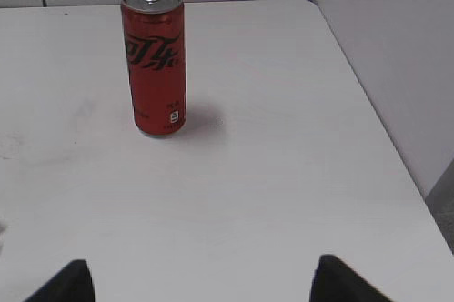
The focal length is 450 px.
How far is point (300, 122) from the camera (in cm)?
49.8
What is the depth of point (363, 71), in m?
0.547
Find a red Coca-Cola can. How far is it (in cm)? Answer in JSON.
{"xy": [153, 65], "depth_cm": 40.9}
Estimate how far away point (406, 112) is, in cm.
46.3
